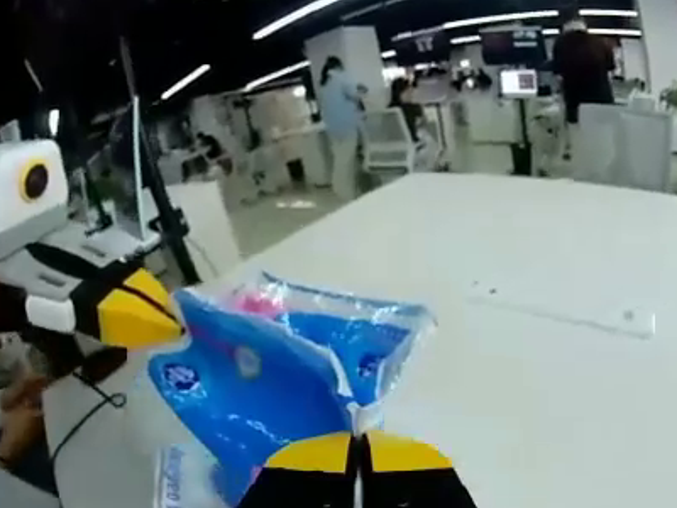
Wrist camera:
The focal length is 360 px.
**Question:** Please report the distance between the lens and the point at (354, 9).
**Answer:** 456.7 cm

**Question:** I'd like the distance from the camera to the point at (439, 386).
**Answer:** 34.2 cm

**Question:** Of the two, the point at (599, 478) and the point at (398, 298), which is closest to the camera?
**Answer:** the point at (599, 478)

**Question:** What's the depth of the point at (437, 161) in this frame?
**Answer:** 336.0 cm

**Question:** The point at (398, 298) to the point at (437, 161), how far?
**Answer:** 314.1 cm

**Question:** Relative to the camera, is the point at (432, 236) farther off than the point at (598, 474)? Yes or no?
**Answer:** yes

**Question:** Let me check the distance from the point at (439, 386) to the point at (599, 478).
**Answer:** 19.3 cm

